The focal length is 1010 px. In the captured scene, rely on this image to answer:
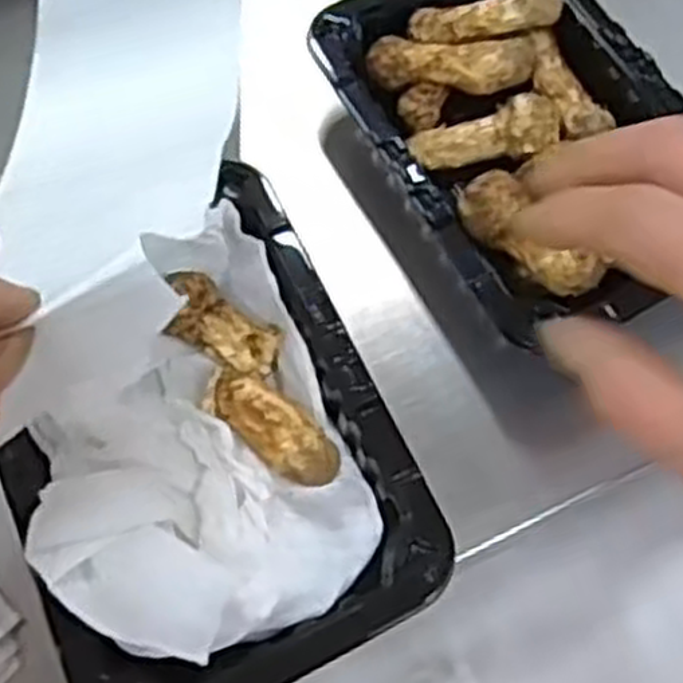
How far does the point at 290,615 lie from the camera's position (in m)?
0.347

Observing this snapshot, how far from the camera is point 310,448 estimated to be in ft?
1.169

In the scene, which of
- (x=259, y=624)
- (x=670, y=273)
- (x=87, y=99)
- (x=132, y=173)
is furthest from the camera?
(x=87, y=99)

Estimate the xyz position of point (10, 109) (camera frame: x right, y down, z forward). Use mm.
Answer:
(-148, -105, 462)

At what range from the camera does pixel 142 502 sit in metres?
0.355

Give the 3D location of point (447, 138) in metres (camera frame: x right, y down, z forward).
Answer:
(0.046, -0.088, 0.432)

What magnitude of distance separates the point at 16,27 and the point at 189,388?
21.2 cm

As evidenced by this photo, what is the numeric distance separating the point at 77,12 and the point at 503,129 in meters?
0.214

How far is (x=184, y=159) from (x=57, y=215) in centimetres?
5.3

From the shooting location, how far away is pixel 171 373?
1.319ft

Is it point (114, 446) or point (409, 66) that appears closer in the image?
point (114, 446)

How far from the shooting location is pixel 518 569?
0.435 m

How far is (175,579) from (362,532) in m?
0.069

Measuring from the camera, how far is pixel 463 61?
0.432m

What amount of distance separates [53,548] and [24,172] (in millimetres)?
166

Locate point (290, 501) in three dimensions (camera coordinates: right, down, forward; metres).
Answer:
(-0.017, 0.056, 0.372)

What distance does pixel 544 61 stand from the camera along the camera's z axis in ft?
1.454

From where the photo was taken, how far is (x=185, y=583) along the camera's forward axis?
330mm

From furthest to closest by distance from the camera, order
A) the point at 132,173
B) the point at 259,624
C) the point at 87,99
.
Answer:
the point at 87,99, the point at 132,173, the point at 259,624

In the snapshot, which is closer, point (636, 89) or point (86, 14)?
point (636, 89)

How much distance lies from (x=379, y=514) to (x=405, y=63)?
19.5 centimetres

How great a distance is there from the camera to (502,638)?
1.390ft
